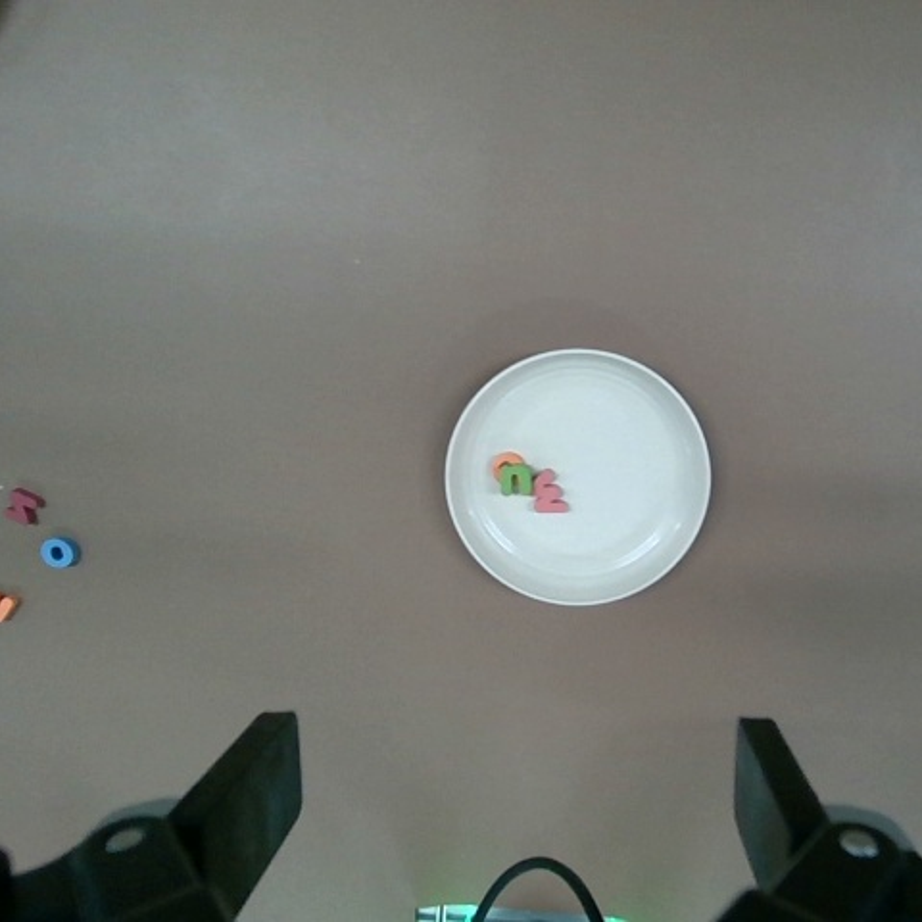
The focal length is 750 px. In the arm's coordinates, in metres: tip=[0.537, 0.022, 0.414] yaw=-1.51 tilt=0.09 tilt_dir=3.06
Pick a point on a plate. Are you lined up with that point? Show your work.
Plate: pixel (588, 413)
Where the gripper would land: (560, 432)
Offset right in the image ≈ 0.022 m
Offset up in the image ≈ 0.015 m
Image right, in the arm's axes = (cos(yaw), sin(yaw)) = (cos(-1.51), sin(-1.51)) = (0.061, -0.998)
Image up, in the arm's axes = (-sin(yaw), cos(yaw)) = (0.998, 0.061)
Move = offset right * image right + offset up * image up = 0.022 * (0.061, -0.998) + 0.015 * (0.998, 0.061) = (0.016, -0.021) m
New position = tip + move = (0.537, 0.022) + (0.016, -0.021) = (0.553, 0.001) m
Length of the move = sqrt(0.016^2 + (-0.021)^2) = 0.026 m
Lined up (within 0.02 m)? 0.026 >= 0.02, so no
